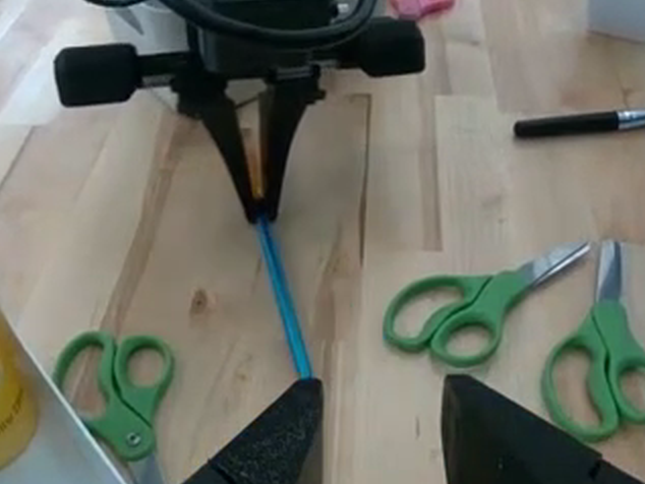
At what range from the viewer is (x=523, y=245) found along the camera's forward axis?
36.6cm

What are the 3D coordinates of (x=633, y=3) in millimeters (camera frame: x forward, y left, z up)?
(497, -230, 176)

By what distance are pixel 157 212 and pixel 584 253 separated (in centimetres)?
24.4

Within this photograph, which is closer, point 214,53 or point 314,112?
point 214,53

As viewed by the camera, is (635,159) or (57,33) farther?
(57,33)

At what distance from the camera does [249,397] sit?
301 mm

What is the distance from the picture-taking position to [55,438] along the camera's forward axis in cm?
28.2

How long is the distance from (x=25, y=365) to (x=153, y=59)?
17.3cm

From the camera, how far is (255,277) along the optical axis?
354 millimetres

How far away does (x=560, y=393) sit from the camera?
29.7 cm

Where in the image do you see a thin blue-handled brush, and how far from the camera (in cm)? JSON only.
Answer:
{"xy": [283, 299], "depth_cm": 33.9}

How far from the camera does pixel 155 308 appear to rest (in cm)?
34.0

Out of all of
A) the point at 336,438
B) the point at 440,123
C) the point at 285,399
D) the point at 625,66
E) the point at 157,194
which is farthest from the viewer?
the point at 625,66

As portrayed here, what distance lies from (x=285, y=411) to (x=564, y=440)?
0.036 m

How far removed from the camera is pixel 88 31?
1.822 ft

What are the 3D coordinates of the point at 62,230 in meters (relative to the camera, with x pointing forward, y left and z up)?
(0.384, 0.152, 0.006)

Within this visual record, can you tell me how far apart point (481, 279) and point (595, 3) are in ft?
0.967

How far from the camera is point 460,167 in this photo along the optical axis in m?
0.415
